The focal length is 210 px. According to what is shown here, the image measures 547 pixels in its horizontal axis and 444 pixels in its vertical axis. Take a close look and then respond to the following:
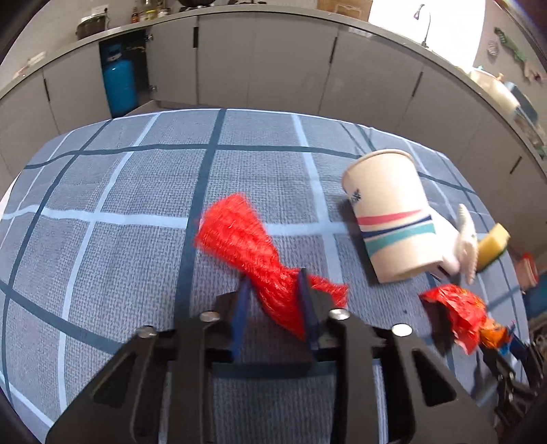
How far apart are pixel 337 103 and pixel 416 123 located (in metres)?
0.432

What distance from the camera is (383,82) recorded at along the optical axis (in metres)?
0.732

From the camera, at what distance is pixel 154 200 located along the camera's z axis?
6.46 inches

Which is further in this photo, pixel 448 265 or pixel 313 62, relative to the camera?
pixel 313 62

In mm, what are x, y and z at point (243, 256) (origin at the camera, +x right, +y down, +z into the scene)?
(-16, 18, 120)

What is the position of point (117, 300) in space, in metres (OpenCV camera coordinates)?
(-0.105, 0.053, 0.110)

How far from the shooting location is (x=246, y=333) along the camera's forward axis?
0.114 metres

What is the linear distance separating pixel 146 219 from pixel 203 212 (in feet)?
0.164

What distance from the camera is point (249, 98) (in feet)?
3.564

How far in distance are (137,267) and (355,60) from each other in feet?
3.626

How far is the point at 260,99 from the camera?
3.496 ft

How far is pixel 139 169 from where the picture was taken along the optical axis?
0.611 feet

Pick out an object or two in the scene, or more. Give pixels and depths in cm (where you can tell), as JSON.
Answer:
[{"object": "red mesh net", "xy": [239, 239]}, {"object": "paper cup", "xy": [393, 214], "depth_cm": 11.9}]

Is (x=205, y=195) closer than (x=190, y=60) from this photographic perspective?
Yes

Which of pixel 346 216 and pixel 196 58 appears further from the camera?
pixel 196 58

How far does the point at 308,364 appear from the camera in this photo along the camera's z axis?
0.344ft

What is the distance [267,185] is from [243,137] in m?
0.087

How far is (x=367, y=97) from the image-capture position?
2.708 feet
